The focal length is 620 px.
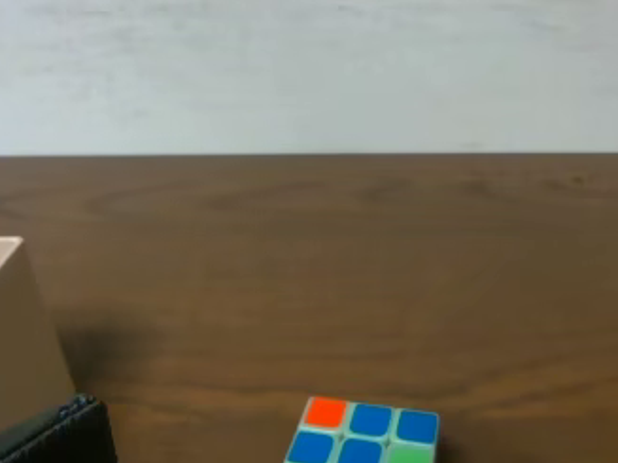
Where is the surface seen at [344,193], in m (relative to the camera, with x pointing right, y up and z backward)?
(0.033, 0.033, -0.541)

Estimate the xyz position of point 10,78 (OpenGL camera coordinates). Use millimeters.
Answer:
(-273, 142, -607)

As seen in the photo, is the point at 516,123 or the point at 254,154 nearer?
the point at 516,123

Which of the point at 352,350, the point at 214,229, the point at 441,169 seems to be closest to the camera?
the point at 352,350

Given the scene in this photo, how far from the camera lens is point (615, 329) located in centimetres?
36.2

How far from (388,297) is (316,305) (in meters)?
0.048

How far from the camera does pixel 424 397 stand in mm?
329

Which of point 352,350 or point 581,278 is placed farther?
point 581,278

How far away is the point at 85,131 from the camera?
626 mm

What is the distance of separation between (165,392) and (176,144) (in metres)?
0.327

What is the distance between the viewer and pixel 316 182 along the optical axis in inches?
22.13

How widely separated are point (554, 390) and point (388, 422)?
0.427 ft

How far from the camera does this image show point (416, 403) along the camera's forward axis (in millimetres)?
325

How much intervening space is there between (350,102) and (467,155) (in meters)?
0.128

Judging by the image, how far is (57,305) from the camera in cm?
42.8

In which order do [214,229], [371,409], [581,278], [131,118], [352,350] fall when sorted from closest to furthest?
[371,409] < [352,350] < [581,278] < [214,229] < [131,118]

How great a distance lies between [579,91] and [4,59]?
534mm

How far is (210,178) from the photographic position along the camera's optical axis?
0.581m

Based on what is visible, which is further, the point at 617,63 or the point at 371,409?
the point at 617,63

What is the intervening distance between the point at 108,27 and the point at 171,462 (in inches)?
16.10

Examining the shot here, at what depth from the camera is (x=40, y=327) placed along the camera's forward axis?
31.5 cm

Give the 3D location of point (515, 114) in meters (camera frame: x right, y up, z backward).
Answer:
(0.200, 0.114, -0.573)

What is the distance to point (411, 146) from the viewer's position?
0.600 metres
